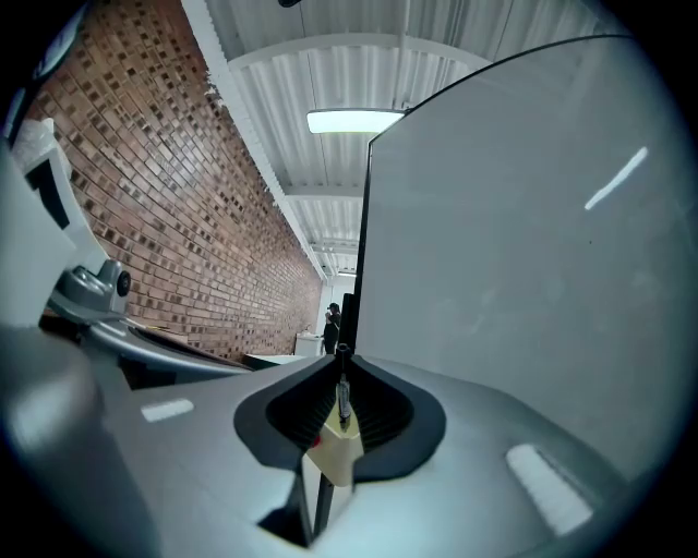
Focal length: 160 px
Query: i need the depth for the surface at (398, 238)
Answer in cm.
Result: 30.0 centimetres or so.
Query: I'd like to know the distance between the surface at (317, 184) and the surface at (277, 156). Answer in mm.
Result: Approximately 705 millimetres.
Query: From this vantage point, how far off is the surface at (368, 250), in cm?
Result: 35.4 centimetres.
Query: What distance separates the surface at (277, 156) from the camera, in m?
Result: About 1.791 metres from the camera.
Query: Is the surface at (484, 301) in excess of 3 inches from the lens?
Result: yes
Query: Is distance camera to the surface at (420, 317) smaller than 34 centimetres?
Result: yes
